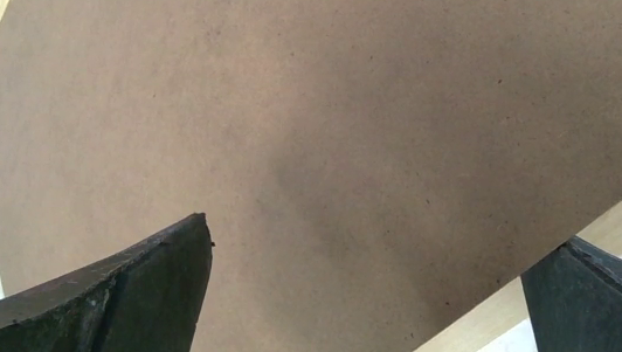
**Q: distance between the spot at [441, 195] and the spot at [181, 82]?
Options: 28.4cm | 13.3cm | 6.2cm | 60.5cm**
13.3cm

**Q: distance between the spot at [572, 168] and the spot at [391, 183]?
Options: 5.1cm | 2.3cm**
5.1cm

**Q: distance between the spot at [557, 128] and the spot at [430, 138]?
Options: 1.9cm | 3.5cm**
3.5cm

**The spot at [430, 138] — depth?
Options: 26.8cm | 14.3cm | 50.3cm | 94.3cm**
14.3cm

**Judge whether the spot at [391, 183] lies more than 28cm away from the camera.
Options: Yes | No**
No

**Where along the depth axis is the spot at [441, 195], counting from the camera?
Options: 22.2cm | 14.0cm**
14.0cm

